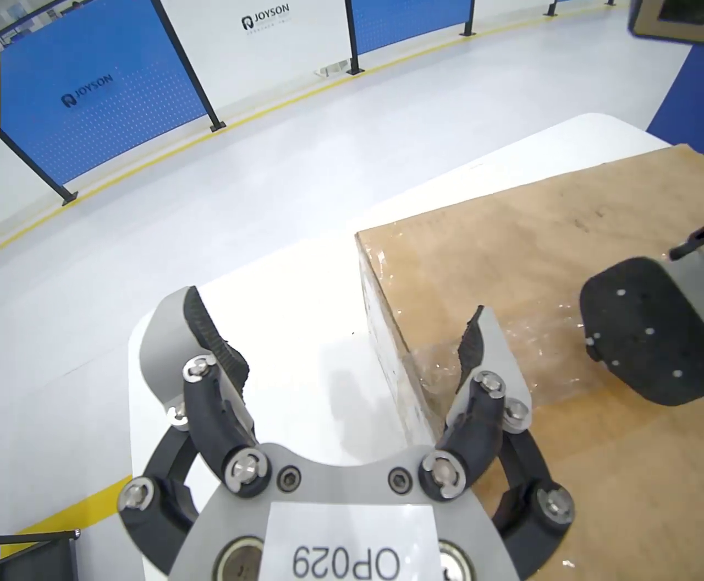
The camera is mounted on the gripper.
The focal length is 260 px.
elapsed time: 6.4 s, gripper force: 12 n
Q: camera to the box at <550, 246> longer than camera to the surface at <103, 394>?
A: no
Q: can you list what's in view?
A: there's a gripper with two fingers, a taped cardboard box, a white table, a dark pad-like part at the right, and blue and white barrier panels in the background.
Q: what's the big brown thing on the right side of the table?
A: it's a cardboard box with clear tape on it.
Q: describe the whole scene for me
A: a robot gripper reaches over a white table where a brown taped box sits, with a dark flat part coming in from the right. behind it is a pale, shiny floor with yellow lines. blue and white panels on black posts run along the back.
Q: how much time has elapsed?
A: 6.4 s
